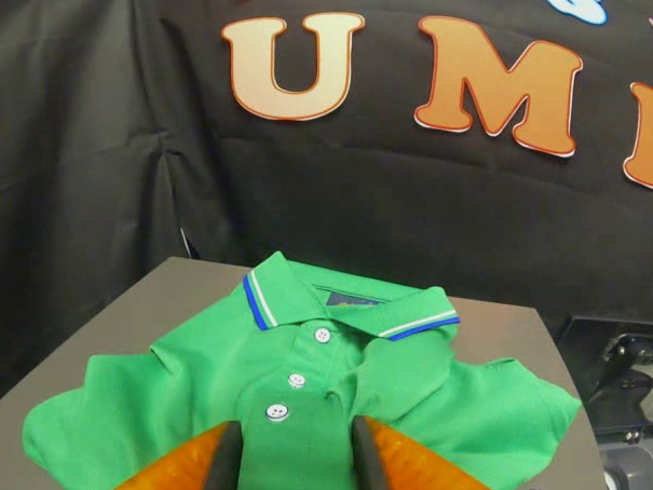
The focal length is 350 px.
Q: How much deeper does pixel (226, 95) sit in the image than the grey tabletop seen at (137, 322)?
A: 21.9in
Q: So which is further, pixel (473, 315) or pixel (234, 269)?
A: pixel (234, 269)
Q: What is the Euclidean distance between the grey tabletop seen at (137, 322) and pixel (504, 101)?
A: 32.3in
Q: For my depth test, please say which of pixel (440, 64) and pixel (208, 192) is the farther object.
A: pixel (208, 192)
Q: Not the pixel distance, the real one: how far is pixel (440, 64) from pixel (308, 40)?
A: 11.9in
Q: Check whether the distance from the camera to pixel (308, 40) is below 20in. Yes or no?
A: no
